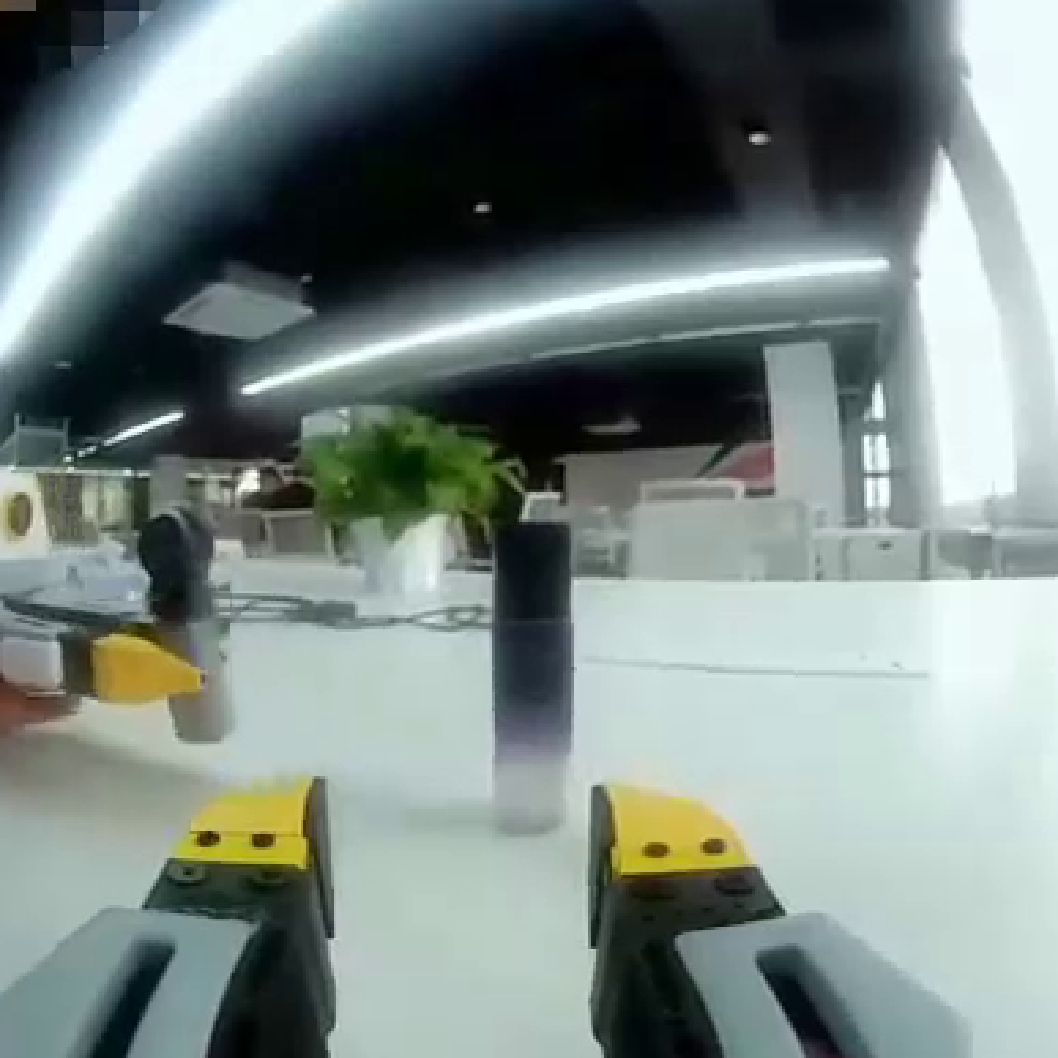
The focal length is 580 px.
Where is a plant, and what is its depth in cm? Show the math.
Location: (403, 466)
Opposite edges: (399, 410), (422, 520)
Apparent span = sqrt((422 - 399)**2 + (520 - 410)**2) = 112 px
Actual span ~ 18.8 cm
Distance = focal length * actual span / apparent span = 580 * 18.8 / 112 = 97.4 cm
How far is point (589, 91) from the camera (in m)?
2.115
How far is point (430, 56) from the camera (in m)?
1.920
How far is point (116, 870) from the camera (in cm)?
14.3
